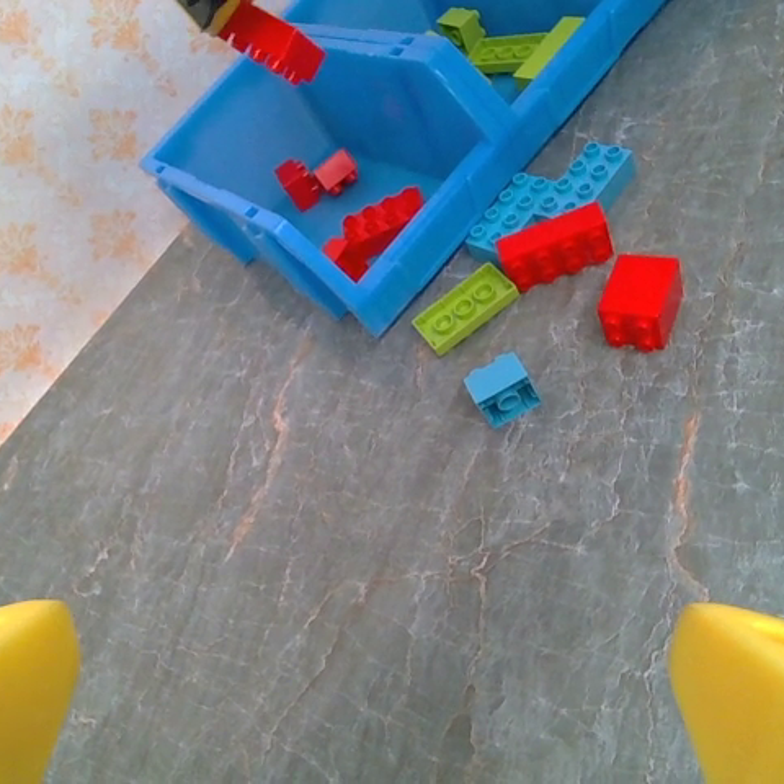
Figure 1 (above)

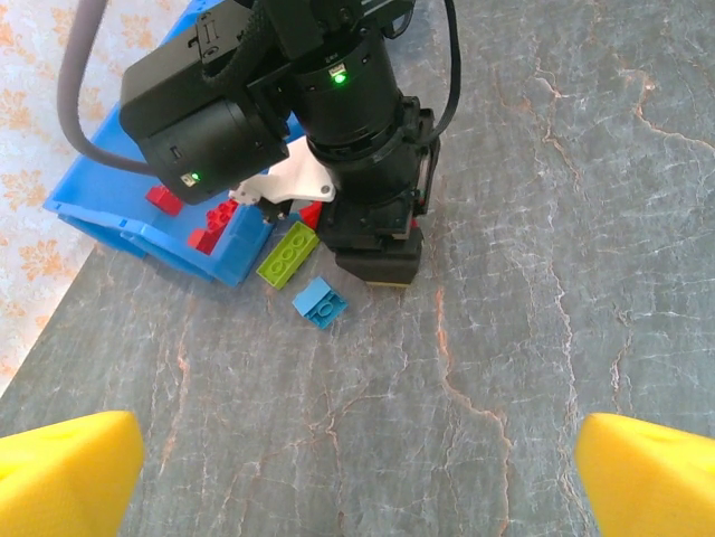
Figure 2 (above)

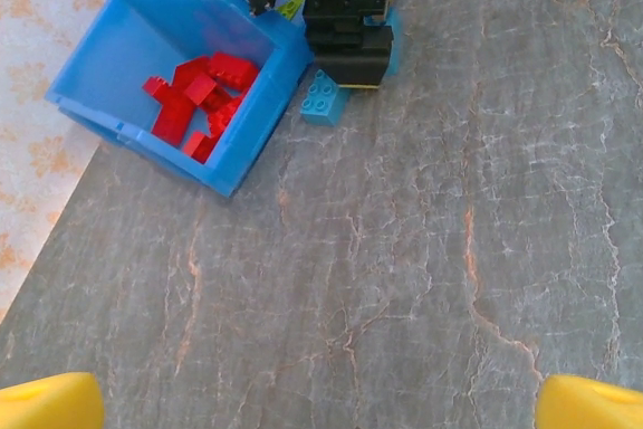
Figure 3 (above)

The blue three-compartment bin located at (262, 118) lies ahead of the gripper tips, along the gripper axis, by 348 millimetres.
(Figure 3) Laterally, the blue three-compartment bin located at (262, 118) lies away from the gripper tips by 53 millimetres left.
